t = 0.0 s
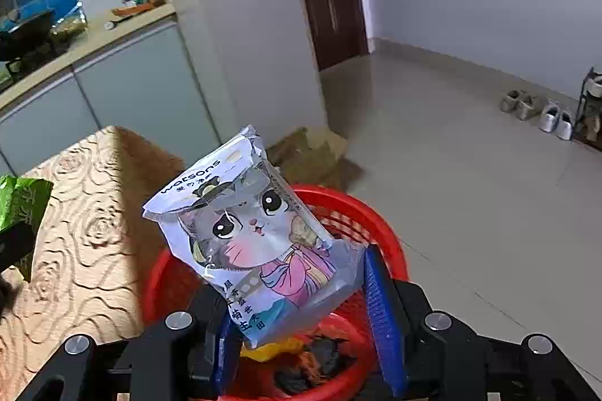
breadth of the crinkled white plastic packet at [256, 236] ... 0.035 m
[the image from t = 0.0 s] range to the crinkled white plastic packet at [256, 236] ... 0.090 m
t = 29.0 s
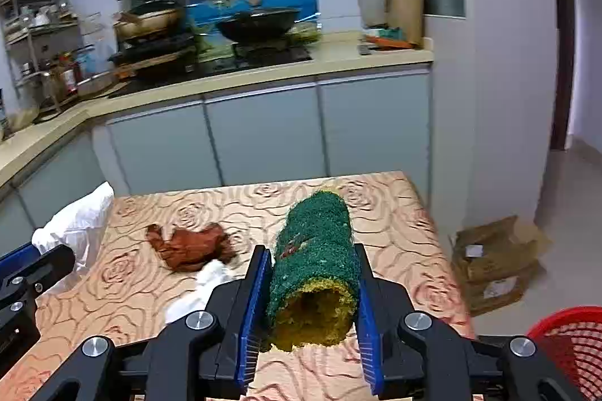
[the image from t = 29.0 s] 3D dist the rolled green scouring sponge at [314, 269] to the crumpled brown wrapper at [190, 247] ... 0.321 m
